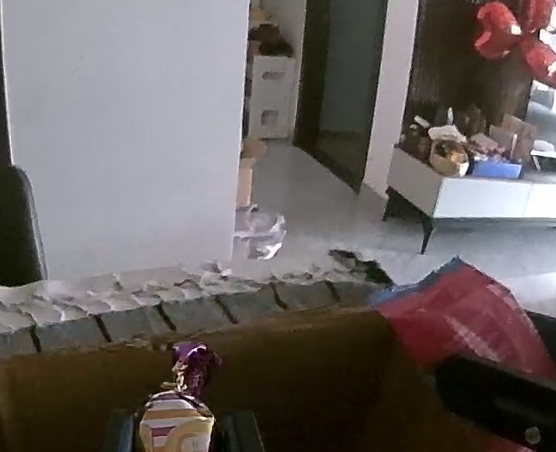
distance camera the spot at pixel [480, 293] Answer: It's about 152 mm away.
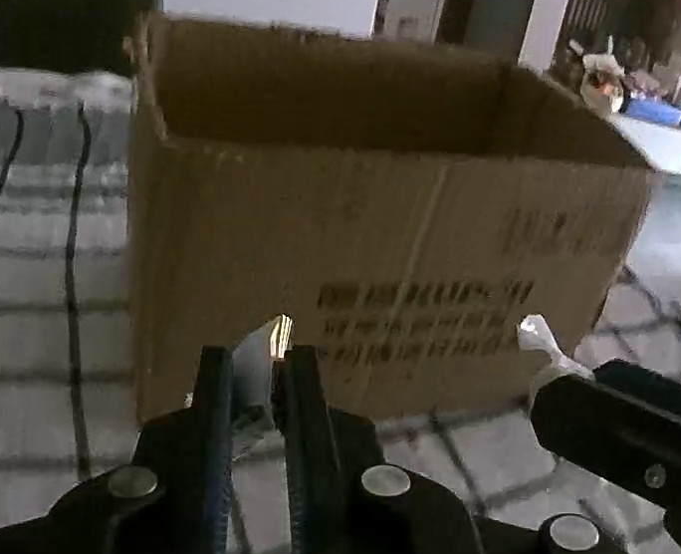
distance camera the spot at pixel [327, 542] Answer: It's about 76 mm away.
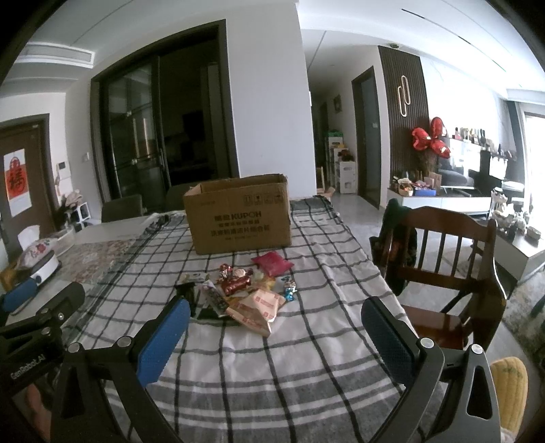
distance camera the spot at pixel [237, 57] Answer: It's about 1164 mm away.
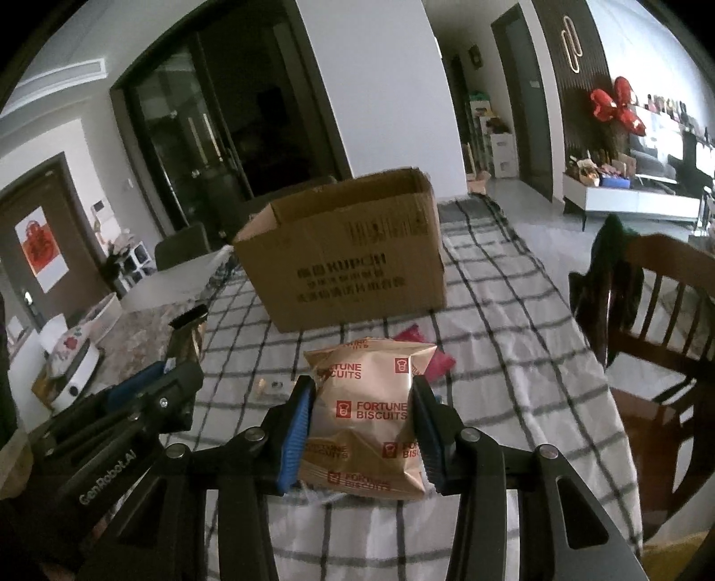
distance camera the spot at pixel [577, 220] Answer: It's about 1722 mm away.
